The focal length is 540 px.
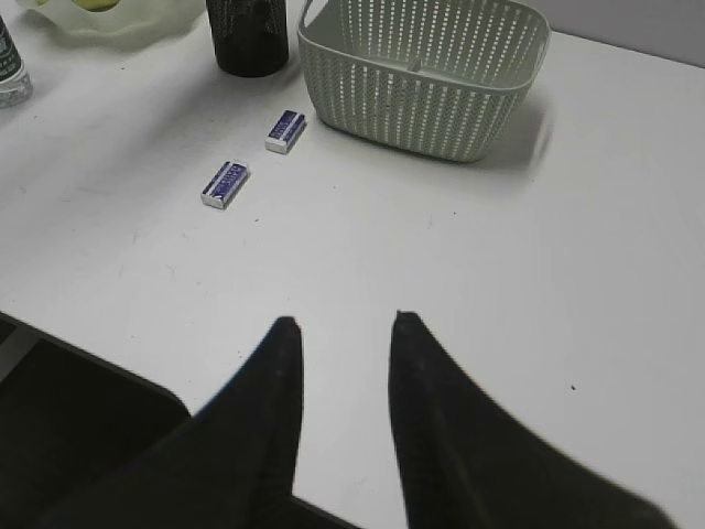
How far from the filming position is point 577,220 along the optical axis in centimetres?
45.2

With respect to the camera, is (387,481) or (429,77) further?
(429,77)

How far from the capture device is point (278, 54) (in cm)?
56.0

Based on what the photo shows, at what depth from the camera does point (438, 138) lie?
464 mm

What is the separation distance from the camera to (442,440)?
0.074 metres

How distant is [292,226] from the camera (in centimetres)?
43.9

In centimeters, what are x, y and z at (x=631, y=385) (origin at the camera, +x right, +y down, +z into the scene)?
(18.5, 9.4, 36.5)

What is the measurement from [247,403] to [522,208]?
412 mm

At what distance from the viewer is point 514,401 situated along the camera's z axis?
1.162 ft

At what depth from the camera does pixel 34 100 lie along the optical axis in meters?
0.523

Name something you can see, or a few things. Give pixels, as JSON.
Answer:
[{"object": "basket", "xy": [425, 76]}]

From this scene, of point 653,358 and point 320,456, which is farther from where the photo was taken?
point 653,358

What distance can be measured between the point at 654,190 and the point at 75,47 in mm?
589

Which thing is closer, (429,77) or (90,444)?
(429,77)

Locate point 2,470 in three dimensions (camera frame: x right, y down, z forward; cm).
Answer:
(-66.6, 42.6, 102.8)

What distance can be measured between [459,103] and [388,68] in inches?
2.44

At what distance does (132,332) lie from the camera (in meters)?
0.377

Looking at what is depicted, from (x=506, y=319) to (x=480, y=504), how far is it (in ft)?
1.142
